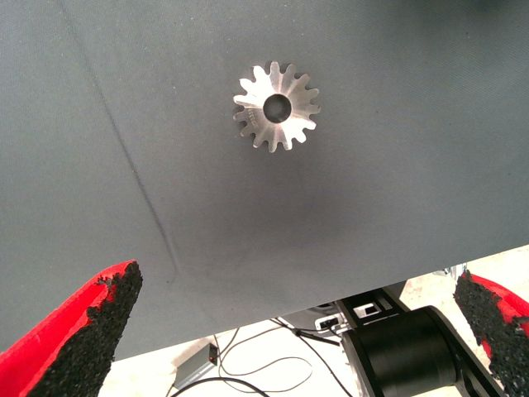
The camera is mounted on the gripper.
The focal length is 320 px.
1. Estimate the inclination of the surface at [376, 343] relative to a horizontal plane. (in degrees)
81
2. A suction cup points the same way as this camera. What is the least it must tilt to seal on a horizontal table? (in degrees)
22
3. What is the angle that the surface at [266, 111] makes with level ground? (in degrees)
15
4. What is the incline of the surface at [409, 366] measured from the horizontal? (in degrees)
38
